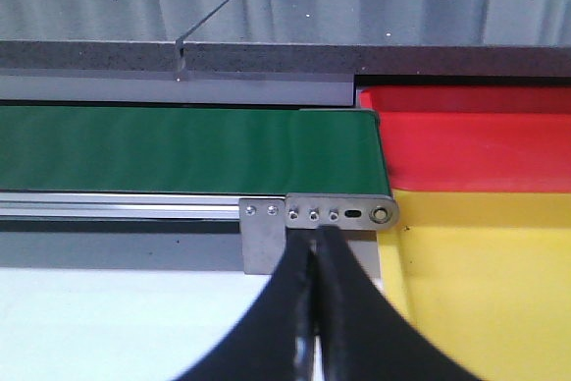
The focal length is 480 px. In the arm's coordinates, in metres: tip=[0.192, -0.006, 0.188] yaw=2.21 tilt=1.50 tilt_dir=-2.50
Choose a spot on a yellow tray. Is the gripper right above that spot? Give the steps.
Yellow tray: at (511, 280)
Going straight down, the gripper lands: below the picture
Gap right in the picture ≈ 0.134 m
Gap up in the picture ≈ 0.189 m
Picture right, in the arm's axes = (cos(yaw), sin(yaw)) = (cos(2.21), sin(2.21)) = (-0.597, 0.803)
Picture up, in the arm's axes = (-sin(yaw), cos(yaw)) = (-0.803, -0.597)
Move = gap right × picture right + gap up × picture up = 0.134 × (-0.597, 0.803) + 0.189 × (-0.803, -0.597) = (-0.232, -0.005) m
New position = tip + move = (0.192, -0.006) + (-0.232, -0.005) = (-0.040, -0.011) m
Distance to move = √((-0.232)² + (-0.005)²) = 0.232 m
Lined up (within 0.02 m)? 0.232 ≥ 0.02, so no
